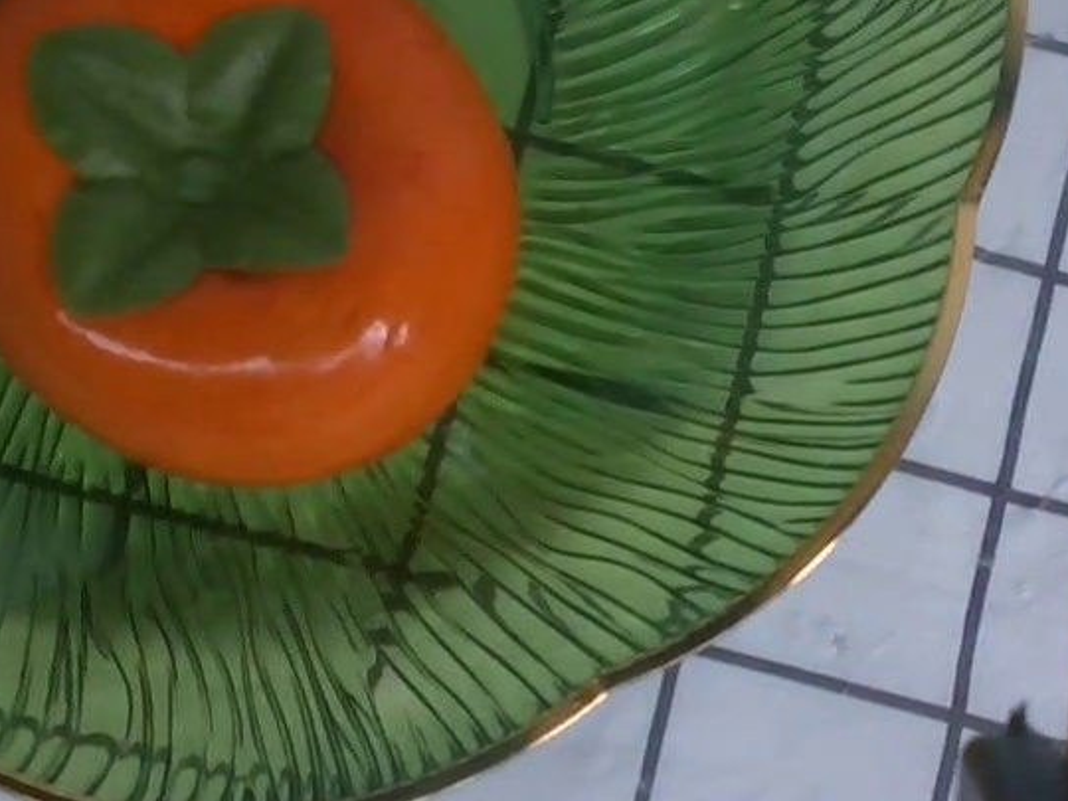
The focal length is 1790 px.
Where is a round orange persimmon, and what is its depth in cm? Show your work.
Pixel: (258, 384)
Edge pixels: (40, 394), (413, 1)
Size in the image = sqrt((413 - 40)**2 + (394 - 1)**2) = 542 px
Physical size ~ 8.1 cm
Depth = focal length * physical size / size in the image = 1790 * 8.1 / 542 = 26.8 cm
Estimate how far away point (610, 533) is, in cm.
29.6
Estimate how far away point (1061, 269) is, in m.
0.318
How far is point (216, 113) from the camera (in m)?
0.260
